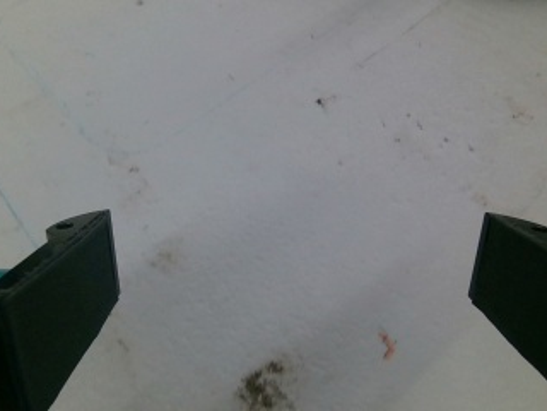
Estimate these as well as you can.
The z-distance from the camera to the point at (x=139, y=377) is 15 centimetres.
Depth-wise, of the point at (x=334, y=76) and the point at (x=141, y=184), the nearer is the point at (x=141, y=184).
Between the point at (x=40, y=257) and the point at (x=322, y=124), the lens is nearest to the point at (x=40, y=257).
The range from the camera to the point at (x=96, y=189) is 19 centimetres.
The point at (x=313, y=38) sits 25 centimetres from the camera.
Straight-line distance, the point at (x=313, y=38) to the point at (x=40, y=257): 23 centimetres.
